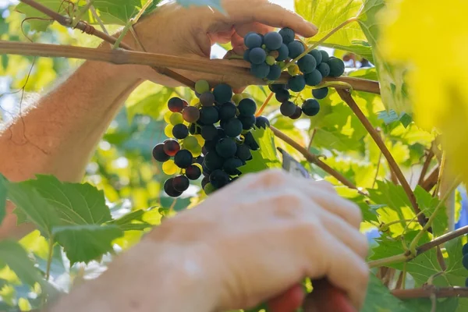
Quick one: is the dark purple grape bunch @ x=207, y=138 under 60 millimetres wide? (yes/no)
no
The vine branch @ x=384, y=151 — depth?
Estimated at 823 millimetres.
